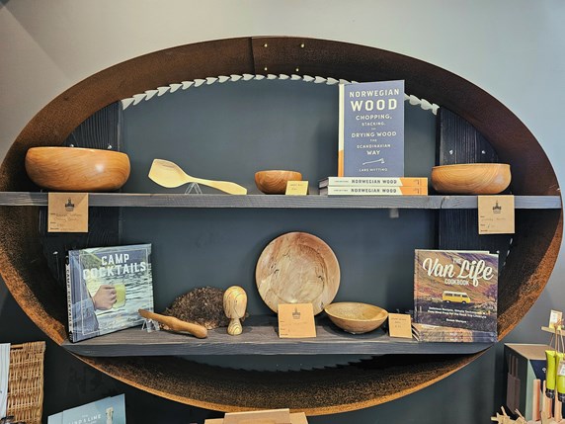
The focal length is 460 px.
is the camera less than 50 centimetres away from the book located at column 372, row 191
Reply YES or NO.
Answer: NO
